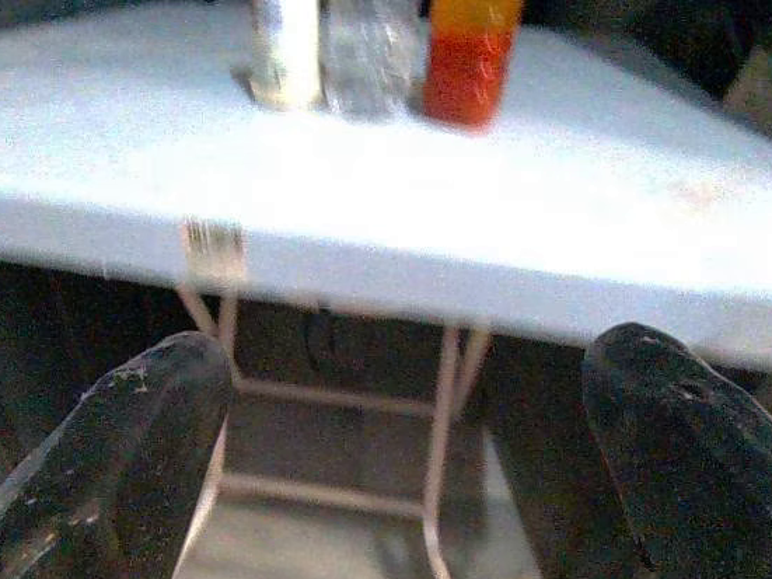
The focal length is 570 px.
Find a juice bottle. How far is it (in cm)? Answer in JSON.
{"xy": [470, 63], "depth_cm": 38.3}
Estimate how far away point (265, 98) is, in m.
0.410
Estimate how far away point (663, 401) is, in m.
0.076
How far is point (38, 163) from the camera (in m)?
0.303
